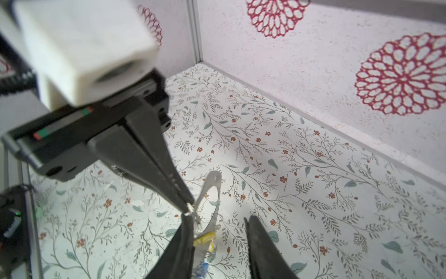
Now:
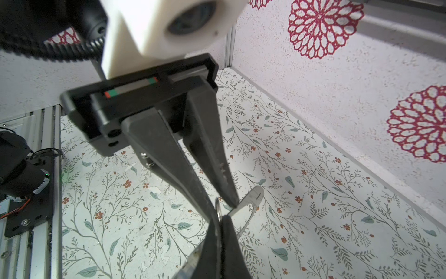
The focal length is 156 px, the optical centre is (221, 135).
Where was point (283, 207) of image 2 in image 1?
[269, 190]
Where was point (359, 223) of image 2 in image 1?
[343, 189]
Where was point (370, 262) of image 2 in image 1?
[357, 224]
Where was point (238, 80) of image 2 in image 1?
[211, 73]
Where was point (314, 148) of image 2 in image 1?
[293, 126]
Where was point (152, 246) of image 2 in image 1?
[141, 261]
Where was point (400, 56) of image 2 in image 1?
[354, 19]
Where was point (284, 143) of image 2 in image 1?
[263, 127]
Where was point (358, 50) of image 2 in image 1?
[316, 20]
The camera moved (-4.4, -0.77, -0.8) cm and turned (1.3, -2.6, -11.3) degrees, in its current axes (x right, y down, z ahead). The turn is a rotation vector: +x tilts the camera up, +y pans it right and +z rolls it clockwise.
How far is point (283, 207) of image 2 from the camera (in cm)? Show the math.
In image 1: (269, 190)
Lens distortion: small, but non-square pixels can throw off triangulation
Depth: about 37.2 cm
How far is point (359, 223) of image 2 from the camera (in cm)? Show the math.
In image 1: (343, 189)
Lens distortion: small, but non-square pixels can throw off triangulation
Depth: about 35.7 cm
